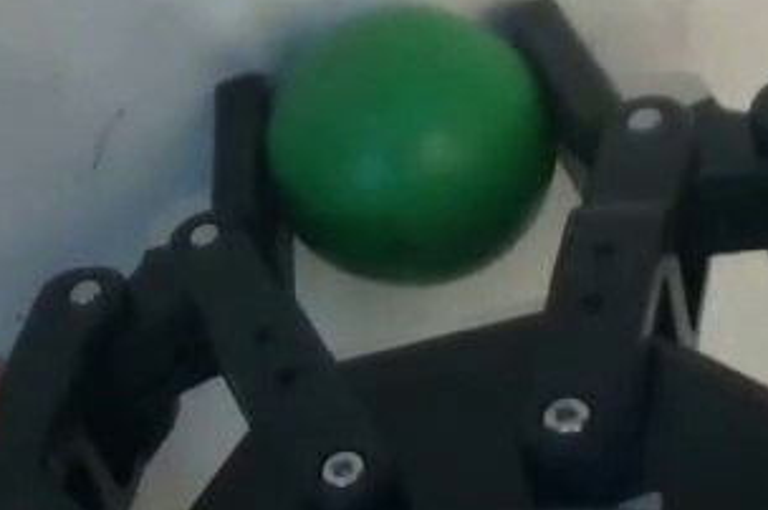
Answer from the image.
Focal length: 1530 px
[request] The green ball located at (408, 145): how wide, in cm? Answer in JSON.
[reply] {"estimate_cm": 4}
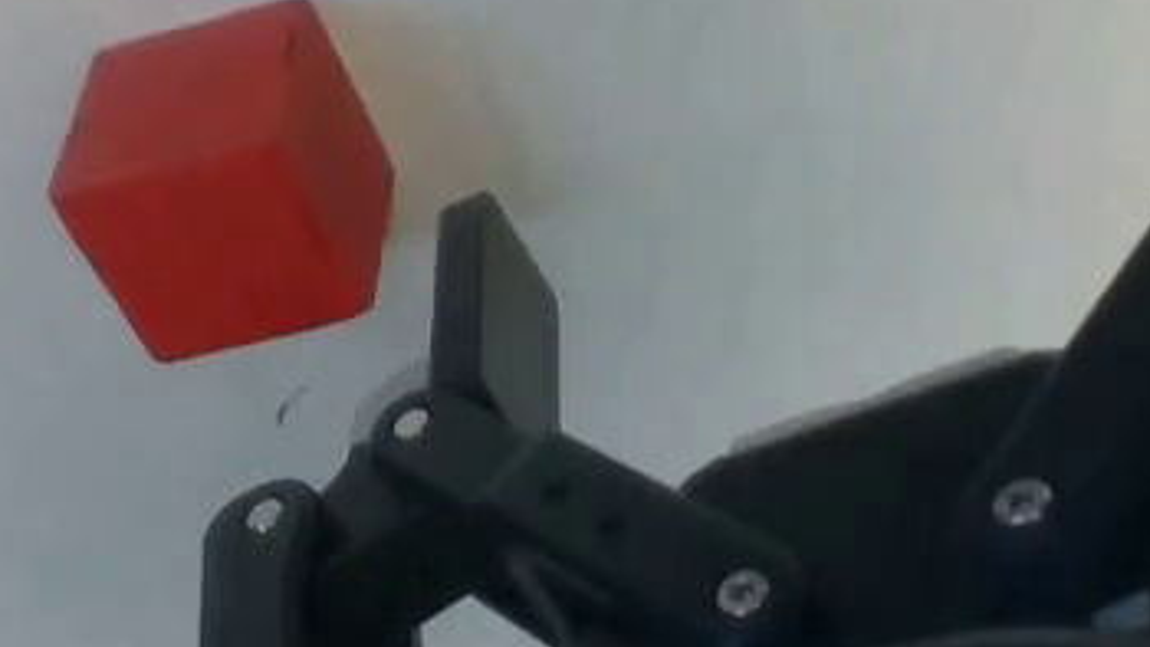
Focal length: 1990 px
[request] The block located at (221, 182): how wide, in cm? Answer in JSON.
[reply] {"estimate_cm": 7}
